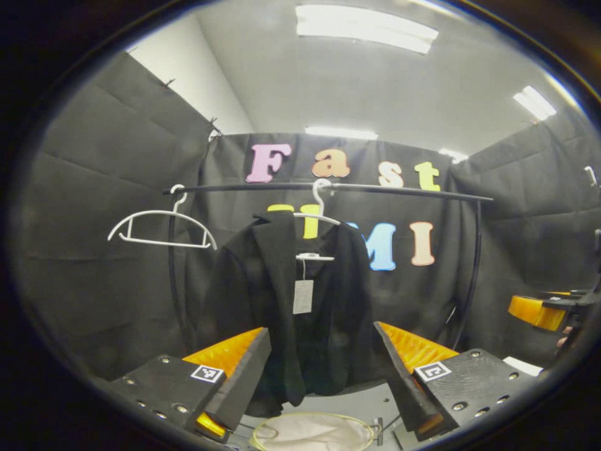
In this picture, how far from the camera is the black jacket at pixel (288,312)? Along the camera's viewing axis, the black jacket at pixel (288,312) is 30.5 cm out.
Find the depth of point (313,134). From where the picture was taken, point (313,134) is about 123.7 cm away.
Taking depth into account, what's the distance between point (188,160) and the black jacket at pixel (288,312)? Taking depth into account, point (188,160) and the black jacket at pixel (288,312) are 122.6 cm apart.
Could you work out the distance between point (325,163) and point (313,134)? Straight-line distance, point (325,163) to point (313,134): 28.3 cm.
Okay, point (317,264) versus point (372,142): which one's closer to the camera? From the camera's viewpoint, the closer of point (317,264) and point (372,142) is point (317,264).
